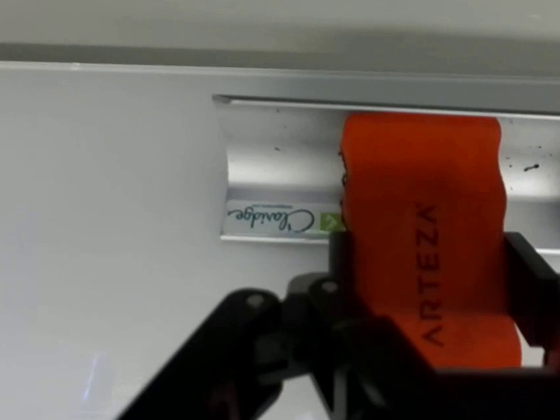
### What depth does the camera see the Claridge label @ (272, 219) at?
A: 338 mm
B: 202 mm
B

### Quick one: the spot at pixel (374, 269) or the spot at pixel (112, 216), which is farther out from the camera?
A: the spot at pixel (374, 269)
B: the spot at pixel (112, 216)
B

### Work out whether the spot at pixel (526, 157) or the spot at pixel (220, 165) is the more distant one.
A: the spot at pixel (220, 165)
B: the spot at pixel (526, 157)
A

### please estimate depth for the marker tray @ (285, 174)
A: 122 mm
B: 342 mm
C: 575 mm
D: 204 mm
D

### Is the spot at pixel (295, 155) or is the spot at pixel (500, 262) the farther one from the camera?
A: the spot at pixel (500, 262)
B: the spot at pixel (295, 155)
B

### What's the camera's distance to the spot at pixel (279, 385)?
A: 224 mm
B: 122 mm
B

